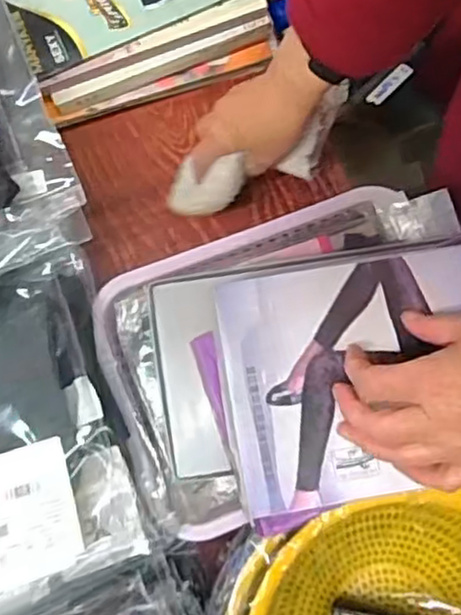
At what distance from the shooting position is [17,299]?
0.559 m

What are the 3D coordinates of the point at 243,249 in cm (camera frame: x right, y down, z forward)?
(1.1, -5.3, 59.5)

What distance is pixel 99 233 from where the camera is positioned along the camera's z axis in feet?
2.190

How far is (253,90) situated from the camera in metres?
0.515

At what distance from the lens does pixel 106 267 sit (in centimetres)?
67.3

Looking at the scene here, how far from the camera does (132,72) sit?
2.007ft

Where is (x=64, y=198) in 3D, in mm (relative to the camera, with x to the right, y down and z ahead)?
(-133, -87, 524)

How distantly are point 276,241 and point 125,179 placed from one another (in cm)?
17.6

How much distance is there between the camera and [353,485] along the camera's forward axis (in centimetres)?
47.0

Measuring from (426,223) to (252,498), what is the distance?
285 millimetres

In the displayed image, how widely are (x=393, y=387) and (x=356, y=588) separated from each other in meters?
0.267

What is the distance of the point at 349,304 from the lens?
483 mm

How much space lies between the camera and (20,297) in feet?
1.836

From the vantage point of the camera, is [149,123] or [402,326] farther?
[149,123]

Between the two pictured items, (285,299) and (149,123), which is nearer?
(285,299)

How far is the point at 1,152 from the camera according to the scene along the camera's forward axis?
51.1 cm

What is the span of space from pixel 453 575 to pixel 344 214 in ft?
0.996

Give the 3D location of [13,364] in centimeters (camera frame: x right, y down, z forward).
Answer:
(-17.3, 4.4, 54.2)

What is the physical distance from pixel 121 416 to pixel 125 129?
0.288 metres

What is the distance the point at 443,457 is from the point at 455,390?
0.045m
